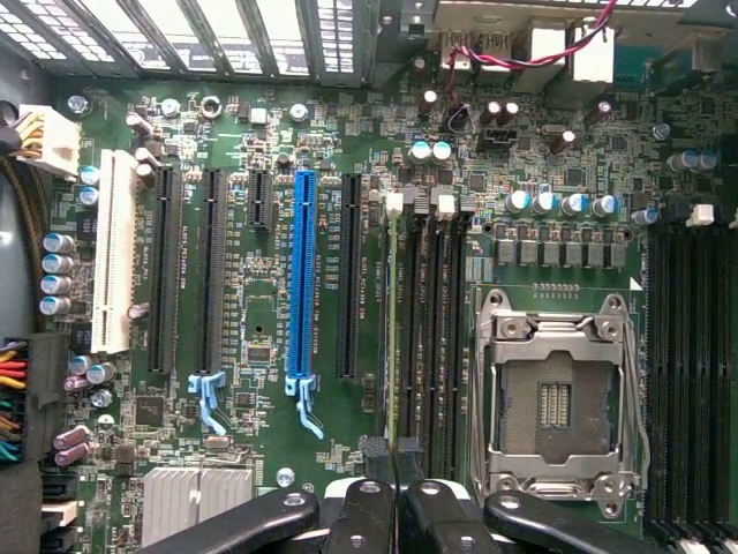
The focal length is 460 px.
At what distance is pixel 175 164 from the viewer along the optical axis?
206 mm

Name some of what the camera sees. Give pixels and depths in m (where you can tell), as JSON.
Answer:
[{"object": "CPU socket", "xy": [554, 398], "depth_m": 0.206}, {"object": "ram", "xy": [392, 313]}]

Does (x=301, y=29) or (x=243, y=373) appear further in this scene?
(x=243, y=373)

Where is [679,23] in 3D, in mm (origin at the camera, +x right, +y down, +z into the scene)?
(129, -107, 185)

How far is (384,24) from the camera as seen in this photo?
0.189 meters

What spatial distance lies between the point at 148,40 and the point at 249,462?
0.181 meters

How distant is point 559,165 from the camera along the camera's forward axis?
0.212 m

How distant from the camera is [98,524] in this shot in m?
0.199

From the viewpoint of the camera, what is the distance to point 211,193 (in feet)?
0.651

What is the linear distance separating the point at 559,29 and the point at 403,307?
0.133 m

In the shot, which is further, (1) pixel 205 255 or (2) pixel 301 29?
(1) pixel 205 255

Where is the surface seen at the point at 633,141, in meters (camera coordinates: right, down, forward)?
(0.126, -0.067, 0.214)

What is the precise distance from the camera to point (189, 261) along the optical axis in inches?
8.05

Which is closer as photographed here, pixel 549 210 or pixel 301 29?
pixel 301 29

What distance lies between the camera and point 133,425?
0.201 meters

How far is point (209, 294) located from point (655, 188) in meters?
0.213

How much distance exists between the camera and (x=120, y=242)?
0.195 meters

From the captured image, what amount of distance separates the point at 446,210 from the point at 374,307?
0.054 meters
